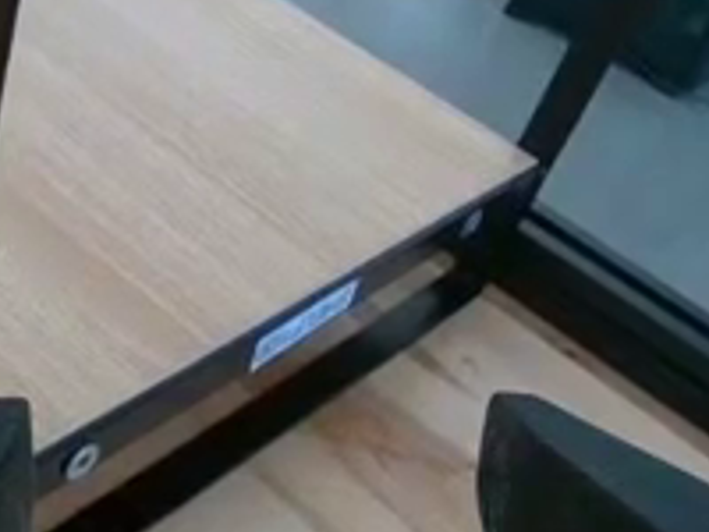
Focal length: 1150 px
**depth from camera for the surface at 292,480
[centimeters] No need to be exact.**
It's roughly 25 cm from the lens.

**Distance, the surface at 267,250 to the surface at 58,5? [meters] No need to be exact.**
~0.10 m

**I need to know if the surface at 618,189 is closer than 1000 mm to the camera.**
nope

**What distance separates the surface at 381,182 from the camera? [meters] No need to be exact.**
The depth is 0.28 m.

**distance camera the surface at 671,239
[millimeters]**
Close to 2322 mm.

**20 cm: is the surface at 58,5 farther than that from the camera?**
yep

